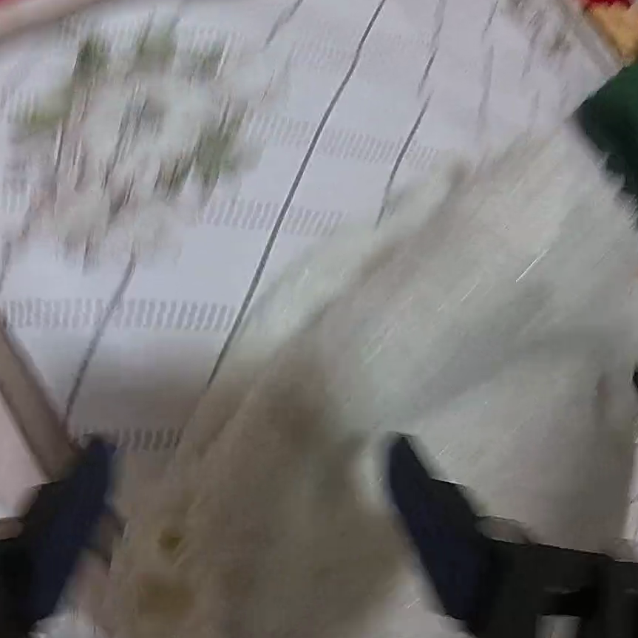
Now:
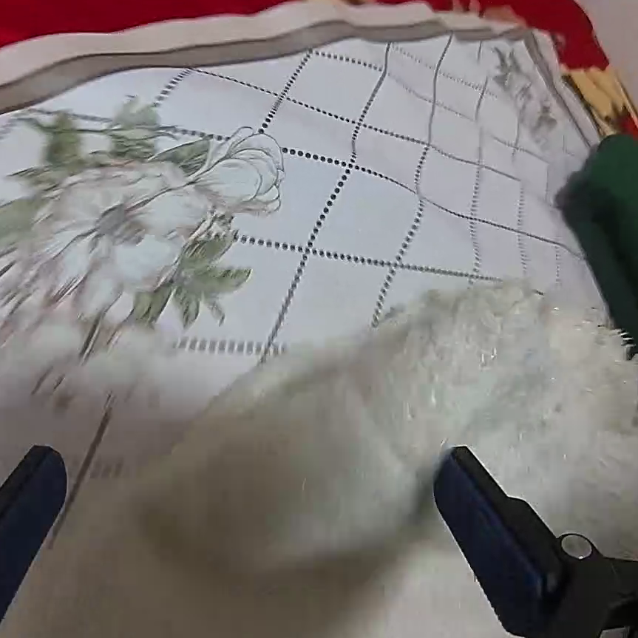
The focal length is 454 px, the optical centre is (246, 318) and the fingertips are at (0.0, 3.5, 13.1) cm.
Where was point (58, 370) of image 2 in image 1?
[88, 238]
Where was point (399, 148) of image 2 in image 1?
[404, 56]
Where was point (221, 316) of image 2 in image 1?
[238, 185]
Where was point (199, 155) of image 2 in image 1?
[213, 63]
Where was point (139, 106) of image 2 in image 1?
[156, 24]
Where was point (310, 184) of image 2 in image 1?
[318, 84]
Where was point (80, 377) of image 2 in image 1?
[108, 243]
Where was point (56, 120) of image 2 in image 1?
[82, 39]
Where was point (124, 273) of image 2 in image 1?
[148, 157]
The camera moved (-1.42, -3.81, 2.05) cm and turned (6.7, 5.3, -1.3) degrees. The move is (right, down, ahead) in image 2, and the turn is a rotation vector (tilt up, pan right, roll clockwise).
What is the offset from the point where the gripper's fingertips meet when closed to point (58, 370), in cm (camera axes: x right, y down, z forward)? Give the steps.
Same point in image 1: (88, 238)
Lens distortion: too large to triangulate
Depth ≈ 17.8 cm
Right of the camera ≈ -7.9 cm
Down from the camera ≈ 2.2 cm
From the fingertips = (right, down, depth) - fingertips = (-7.9, 2.2, 17.8) - (0.0, 3.5, 13.1) = (-7.9, -1.3, 4.7) cm
Between the fingers? no
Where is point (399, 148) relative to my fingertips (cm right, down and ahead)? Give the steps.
Same point in image 1: (404, 56)
Lens distortion: too large to triangulate
Depth ≈ 30.9 cm
Right of the camera ≈ 11.5 cm
Down from the camera ≈ -12.8 cm
From the fingertips = (right, down, depth) - fingertips = (11.5, -12.8, 30.9) - (0.0, 3.5, 13.1) = (11.5, -16.3, 17.8) cm
Between the fingers? no
